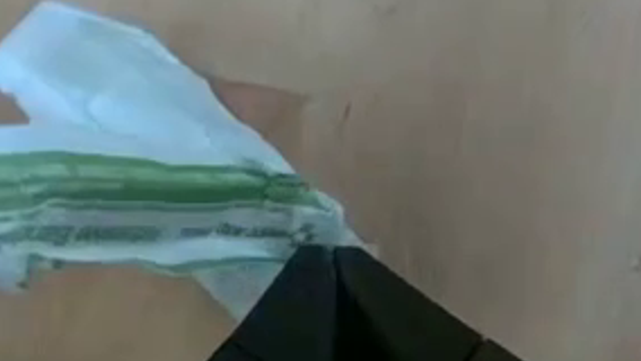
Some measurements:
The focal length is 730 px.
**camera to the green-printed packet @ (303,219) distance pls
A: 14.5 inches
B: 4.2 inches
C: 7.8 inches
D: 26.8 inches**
B

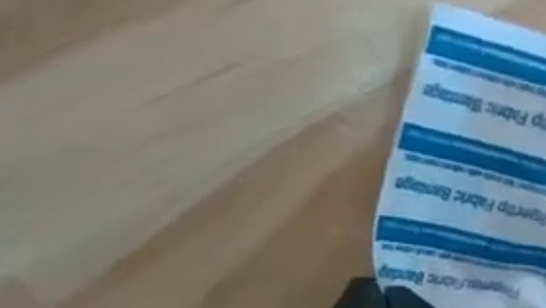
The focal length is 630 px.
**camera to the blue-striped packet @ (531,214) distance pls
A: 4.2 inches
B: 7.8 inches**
A

